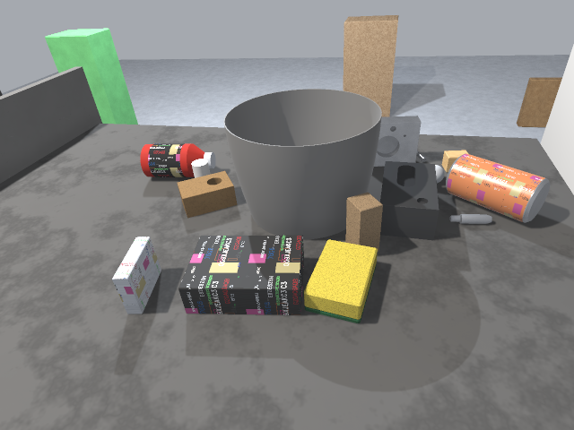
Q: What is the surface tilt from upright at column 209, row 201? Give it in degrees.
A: ~0°
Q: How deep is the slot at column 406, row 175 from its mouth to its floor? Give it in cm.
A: ~1.5 centimeters
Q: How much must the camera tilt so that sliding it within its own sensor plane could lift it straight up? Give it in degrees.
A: ~35°
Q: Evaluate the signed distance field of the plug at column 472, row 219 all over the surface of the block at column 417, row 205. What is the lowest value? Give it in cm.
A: ~2.3 centimeters
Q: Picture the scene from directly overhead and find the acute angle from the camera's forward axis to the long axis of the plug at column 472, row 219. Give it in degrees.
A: ~80°
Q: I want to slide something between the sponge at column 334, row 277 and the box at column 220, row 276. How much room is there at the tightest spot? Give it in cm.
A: ~0.4 centimeters
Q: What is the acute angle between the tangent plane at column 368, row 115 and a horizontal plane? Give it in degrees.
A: ~87°
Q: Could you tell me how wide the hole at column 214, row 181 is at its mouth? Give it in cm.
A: ~2.4 centimeters
